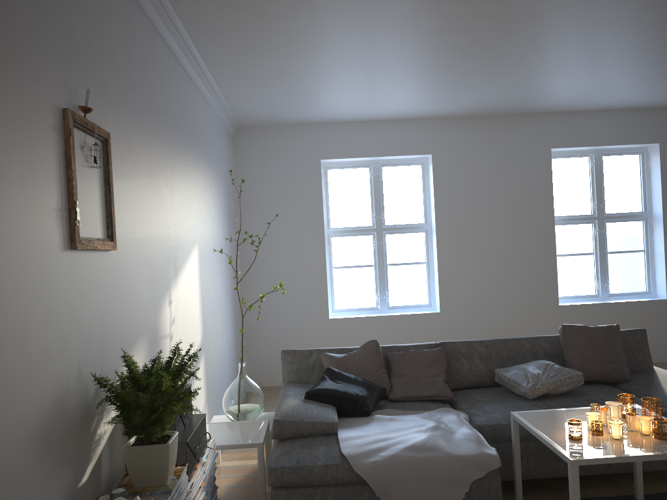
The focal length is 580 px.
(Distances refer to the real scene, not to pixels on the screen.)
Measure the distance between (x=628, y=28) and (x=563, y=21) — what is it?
0.55m

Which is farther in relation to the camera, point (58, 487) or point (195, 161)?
point (195, 161)

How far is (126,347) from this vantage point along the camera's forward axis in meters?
2.42

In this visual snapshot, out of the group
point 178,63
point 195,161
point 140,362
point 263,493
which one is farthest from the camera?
point 195,161

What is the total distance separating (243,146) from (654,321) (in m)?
4.86

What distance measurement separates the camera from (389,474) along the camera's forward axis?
2.64 metres

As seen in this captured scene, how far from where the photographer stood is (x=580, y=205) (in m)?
6.55

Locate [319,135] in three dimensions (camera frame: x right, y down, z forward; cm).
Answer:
(-15, -133, 620)

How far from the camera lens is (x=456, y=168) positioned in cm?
625

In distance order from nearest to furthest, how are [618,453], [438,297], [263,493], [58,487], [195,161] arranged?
1. [58,487]
2. [618,453]
3. [263,493]
4. [195,161]
5. [438,297]

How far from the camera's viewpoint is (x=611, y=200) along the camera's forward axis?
657 centimetres

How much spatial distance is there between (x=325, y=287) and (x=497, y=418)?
127 inches

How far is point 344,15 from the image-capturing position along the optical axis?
3.41m

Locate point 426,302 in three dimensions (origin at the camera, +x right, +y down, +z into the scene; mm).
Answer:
(1052, 488, 6502)

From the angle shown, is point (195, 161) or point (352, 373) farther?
point (195, 161)

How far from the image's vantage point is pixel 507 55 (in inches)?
169

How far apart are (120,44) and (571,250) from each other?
5480mm

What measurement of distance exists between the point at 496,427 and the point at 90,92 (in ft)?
8.39

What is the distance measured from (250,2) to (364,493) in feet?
8.56

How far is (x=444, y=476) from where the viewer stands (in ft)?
8.67

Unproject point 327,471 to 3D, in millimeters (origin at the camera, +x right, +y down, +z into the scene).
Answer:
(-28, 976, 2650)

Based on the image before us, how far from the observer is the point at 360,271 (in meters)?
6.48
